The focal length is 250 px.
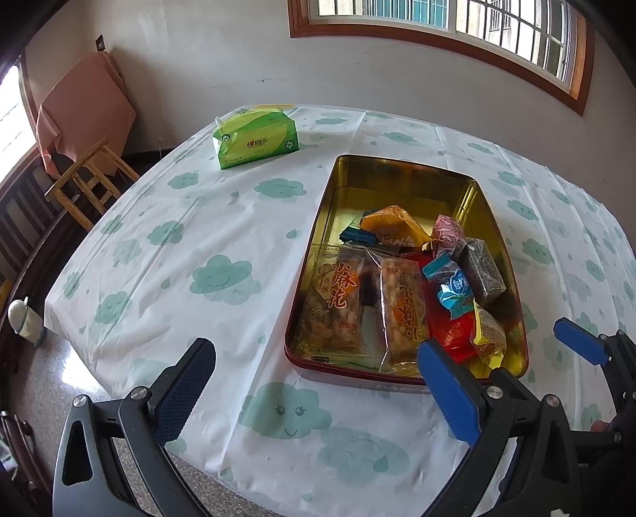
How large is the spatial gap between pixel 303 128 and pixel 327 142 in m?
0.091

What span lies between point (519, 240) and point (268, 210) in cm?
33.6

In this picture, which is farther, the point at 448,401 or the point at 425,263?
the point at 425,263

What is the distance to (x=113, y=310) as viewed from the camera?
21.2 centimetres

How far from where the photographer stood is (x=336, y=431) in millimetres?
149

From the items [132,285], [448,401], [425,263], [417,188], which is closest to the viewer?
[448,401]

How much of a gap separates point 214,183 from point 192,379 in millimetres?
327

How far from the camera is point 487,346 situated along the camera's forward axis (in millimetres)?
144

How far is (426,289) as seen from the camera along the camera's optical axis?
186mm

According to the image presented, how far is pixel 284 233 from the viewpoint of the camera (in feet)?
0.865

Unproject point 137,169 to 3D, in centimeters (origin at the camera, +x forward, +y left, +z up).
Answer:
(170.9, 168.4, 94.9)

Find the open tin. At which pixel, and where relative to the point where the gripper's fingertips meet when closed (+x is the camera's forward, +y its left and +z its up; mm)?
[346,186], offset (165, -37, 140)

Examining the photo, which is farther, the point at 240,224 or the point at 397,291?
the point at 240,224

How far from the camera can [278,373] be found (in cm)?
17.7

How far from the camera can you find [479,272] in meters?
0.177

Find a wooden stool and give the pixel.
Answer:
(85, 179)

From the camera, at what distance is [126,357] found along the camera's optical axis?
0.591 ft

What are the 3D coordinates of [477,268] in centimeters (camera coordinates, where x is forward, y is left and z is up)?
(18.0, -13.9, 0.2)

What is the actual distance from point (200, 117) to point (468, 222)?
5.697ft
